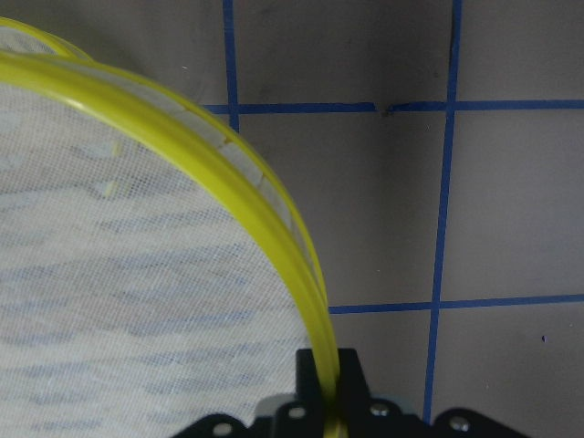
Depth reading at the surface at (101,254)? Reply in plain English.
0.158 m or so.
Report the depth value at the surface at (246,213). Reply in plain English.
Somewhere near 0.112 m.
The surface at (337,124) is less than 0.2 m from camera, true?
No.
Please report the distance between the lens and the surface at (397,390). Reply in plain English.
0.548 m.
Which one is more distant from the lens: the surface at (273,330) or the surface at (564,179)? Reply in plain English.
My answer is the surface at (564,179).
